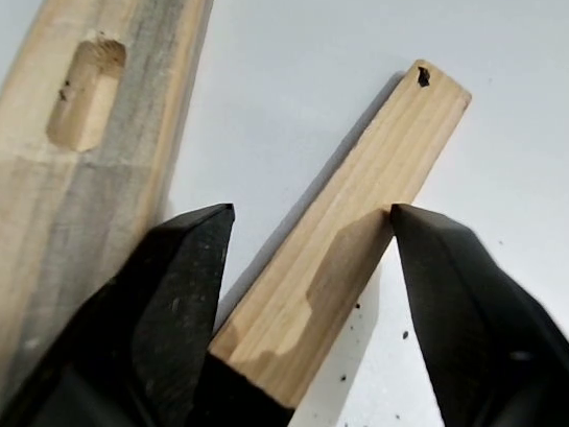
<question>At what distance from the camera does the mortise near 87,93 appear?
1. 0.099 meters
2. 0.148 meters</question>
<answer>1</answer>
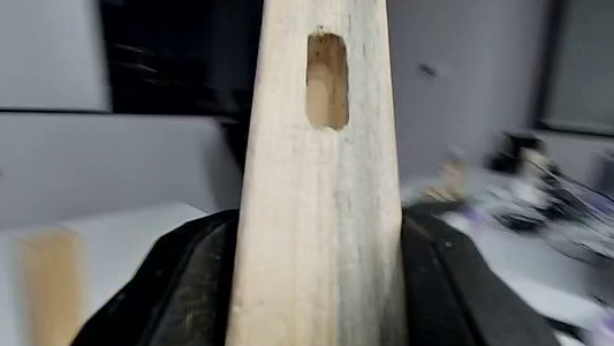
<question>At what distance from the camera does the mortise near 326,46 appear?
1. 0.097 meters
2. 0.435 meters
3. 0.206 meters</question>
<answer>1</answer>
